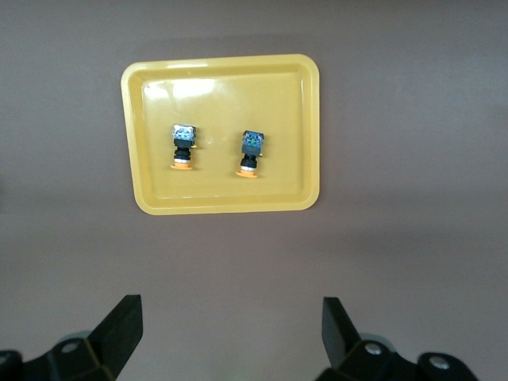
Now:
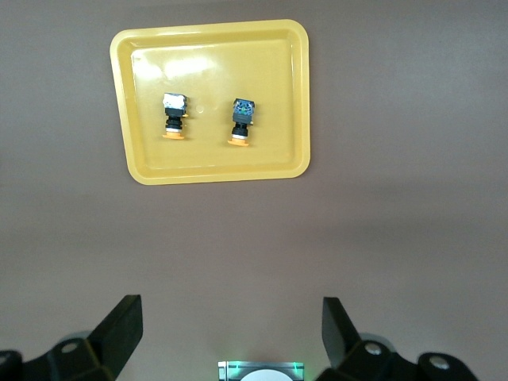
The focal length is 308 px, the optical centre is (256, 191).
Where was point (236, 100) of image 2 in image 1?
[246, 132]
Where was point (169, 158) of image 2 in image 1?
[176, 188]
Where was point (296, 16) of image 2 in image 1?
[307, 50]
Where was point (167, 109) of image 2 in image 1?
[176, 140]
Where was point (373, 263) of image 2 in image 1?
[383, 298]
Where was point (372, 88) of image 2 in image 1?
[382, 121]
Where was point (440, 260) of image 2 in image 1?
[452, 295]
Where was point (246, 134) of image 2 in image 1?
[255, 166]
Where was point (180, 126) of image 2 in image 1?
[189, 157]
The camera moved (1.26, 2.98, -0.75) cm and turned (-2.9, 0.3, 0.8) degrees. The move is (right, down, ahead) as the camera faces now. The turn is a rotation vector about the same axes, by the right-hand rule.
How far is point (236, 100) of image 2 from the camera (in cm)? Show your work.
In image 1: (246, 132)
Lens distortion: small
Corrected for the turn = (246, 132) rotated by (2.9, -0.3, -0.8) degrees = (243, 116)
Parallax in y = 116 - 100 = 16 px
Pixels from centre = 116 - 191 = -75 px
Depth = (focal length · move down - pixels from centre · move ahead) / parallax = (308 · 2.98 - (-75) · (-0.75)) / 16 = (917.84 - 56.25) / 16 = 861.59 / 16 = 53.8 cm
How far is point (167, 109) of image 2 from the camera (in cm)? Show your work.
In image 1: (176, 140)
Lens distortion: small
Corrected for the turn = (176, 140) rotated by (2.9, -0.3, -0.8) degrees = (173, 125)
Parallax in y = 125 - 109 = 16 px
Pixels from centre = 125 - 191 = -66 px
Depth = (focal length · move down - pixels from centre · move ahead) / parallax = (308 · 2.98 - (-66) · (-0.75)) / 16 = (917.84 - 49.5) / 16 = 868.34 / 16 = 54.3 cm
